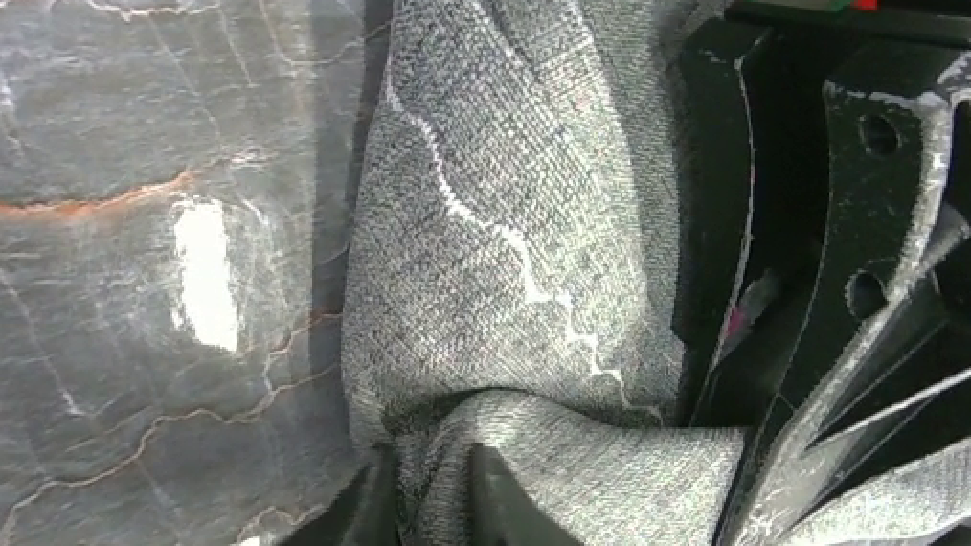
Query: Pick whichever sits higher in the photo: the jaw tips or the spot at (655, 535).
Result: the jaw tips
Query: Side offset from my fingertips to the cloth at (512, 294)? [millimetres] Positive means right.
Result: +15
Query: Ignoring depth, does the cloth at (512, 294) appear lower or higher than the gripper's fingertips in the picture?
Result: higher
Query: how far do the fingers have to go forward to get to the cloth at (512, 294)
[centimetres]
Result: 2.1
